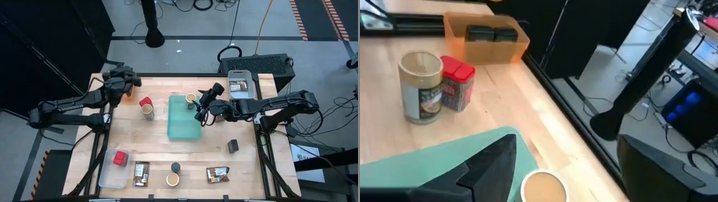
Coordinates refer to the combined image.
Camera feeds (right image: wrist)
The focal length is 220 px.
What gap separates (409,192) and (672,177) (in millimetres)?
67

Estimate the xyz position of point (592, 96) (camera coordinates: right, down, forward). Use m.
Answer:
(0.501, -0.048, 2.069)

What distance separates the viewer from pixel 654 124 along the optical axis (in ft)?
6.833

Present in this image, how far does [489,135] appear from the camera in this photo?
341mm

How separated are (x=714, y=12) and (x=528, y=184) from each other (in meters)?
3.127

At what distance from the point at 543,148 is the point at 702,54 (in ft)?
10.904

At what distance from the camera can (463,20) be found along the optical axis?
21.56 inches

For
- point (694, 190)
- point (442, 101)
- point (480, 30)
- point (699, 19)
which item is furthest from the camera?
point (699, 19)

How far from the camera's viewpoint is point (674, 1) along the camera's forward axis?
172.59 inches

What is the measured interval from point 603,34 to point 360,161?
1842 mm

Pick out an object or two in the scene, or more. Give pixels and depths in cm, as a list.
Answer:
- orange bin (487, 36): 50.0 cm

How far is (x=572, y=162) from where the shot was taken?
0.431m

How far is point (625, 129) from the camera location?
1883 mm

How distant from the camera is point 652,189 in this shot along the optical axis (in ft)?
0.244

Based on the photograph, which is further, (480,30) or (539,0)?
(539,0)

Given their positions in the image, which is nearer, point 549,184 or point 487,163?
point 487,163

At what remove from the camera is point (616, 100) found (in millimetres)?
1600

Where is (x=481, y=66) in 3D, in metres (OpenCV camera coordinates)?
(-0.137, -0.083, 0.541)
